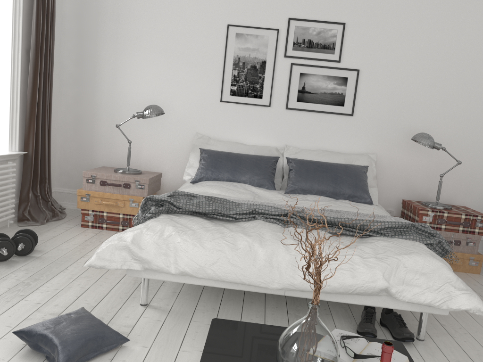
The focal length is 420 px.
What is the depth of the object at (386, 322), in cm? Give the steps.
Endpoints: (356, 327), (414, 335)
Real span: about 34.9 cm
Span in the image = sqrt((414 - 356)^2 + (335 - 327)^2) = 59 px
Distance = focal length * real span / span in the image = 420 * 34.9 / 59 = 248.4 cm
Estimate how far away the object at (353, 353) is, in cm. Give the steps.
Endpoints: (340, 336), (380, 356)
Real span: about 16.9 cm
Span in the image = sqrt((380 - 340)^2 + (356 - 336)^2) = 45 px
Distance = focal length * real span / span in the image = 420 * 16.9 / 45 = 157.7 cm
